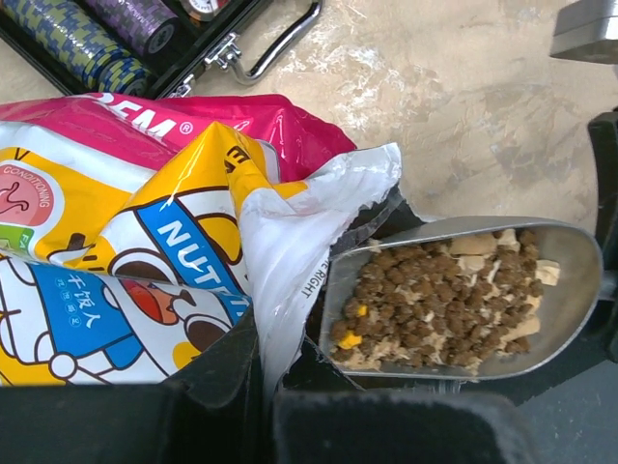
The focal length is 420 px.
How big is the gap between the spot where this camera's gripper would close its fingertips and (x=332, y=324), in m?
0.030

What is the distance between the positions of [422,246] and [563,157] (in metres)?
0.312

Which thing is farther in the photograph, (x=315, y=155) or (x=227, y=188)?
(x=315, y=155)

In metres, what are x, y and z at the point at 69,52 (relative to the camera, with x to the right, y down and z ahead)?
(-0.163, -0.122, 0.275)

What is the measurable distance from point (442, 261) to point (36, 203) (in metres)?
0.154

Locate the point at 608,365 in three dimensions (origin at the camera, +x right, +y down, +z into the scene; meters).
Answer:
(0.298, 0.133, 0.416)

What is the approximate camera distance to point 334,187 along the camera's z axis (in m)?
0.130

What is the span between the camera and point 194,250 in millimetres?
126

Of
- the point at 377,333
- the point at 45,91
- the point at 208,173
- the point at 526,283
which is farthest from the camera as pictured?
the point at 45,91

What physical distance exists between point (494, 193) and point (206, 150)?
13.17 inches

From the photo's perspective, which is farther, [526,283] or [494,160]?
[494,160]

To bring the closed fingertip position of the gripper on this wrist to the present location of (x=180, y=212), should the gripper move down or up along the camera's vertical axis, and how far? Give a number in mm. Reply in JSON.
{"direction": "up", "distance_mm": 32}

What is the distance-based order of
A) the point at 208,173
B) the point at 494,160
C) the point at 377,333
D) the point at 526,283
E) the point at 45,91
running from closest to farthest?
the point at 208,173 < the point at 377,333 < the point at 526,283 < the point at 45,91 < the point at 494,160

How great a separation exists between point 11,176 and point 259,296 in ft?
0.353

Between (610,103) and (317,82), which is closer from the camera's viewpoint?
(317,82)

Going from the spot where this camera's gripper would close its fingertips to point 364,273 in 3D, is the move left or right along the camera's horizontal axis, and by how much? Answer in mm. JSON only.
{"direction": "right", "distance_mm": 34}

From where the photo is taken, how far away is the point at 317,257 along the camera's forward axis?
99 mm

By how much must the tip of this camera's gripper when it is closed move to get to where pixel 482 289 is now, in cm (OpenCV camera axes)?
(9.0, 0.0, 4.0)

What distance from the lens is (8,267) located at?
0.142 meters

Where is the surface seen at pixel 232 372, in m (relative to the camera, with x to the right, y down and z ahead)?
(-0.015, 0.028, 0.080)

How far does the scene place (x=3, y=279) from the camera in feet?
0.467

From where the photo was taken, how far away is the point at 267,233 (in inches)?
4.06

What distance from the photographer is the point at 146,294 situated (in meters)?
0.138

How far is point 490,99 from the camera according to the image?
1.269 ft

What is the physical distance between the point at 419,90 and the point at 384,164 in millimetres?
268

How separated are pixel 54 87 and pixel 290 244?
0.306m

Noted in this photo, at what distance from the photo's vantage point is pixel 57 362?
0.465ft
